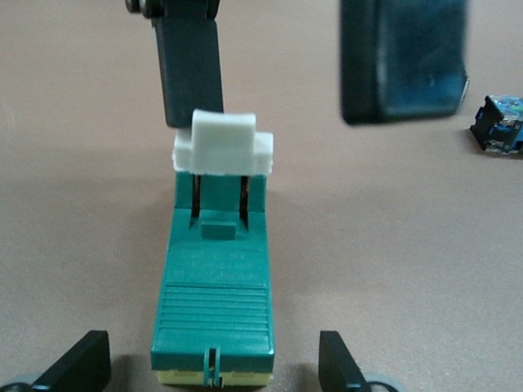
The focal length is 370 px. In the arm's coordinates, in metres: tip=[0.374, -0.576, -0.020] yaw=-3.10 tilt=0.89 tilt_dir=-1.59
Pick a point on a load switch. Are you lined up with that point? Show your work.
Load switch: pixel (216, 304)
Where the gripper would land, going straight down: (214, 352)
Gap right in the image ≈ 0.001 m
Gap up in the image ≈ 0.001 m
Image right, in the arm's axes = (cos(yaw), sin(yaw)) = (cos(-3.10), sin(-3.10)) = (-0.999, -0.042)
Image up, in the arm's axes = (-sin(yaw), cos(yaw)) = (0.042, -0.999)
Move = gap right · image right + gap up · image up = 0.001 · (-0.999, -0.042) + 0.001 · (0.042, -0.999) = (-0.001, -0.001) m
Target = tip + move = (0.374, -0.576) + (-0.001, -0.001) = (0.373, -0.577) m
Length of the move = √((-0.001)² + (-0.001)²) = 0.001 m
Lined up (within 0.02 m)? 0.001 < 0.02, so yes
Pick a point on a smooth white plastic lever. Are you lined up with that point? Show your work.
Smooth white plastic lever: pixel (222, 143)
Where the gripper would land, going straight down: (214, 352)
Gap right in the image ≈ 0.001 m
Gap up in the image ≈ 0.058 m
Image right, in the arm's axes = (cos(yaw), sin(yaw)) = (cos(-3.10), sin(-3.10)) = (-0.999, -0.042)
Image up, in the arm's axes = (-sin(yaw), cos(yaw)) = (0.042, -0.999)
Move = gap right · image right + gap up · image up = 0.001 · (-0.999, -0.042) + 0.058 · (0.042, -0.999) = (0.001, -0.058) m
Target = tip + move = (0.374, -0.576) + (0.001, -0.058) = (0.375, -0.634) m
Length of the move = √(0.001² + (-0.058)²) = 0.058 m
Lined up (within 0.02 m)? 0.058 ≥ 0.02, so no
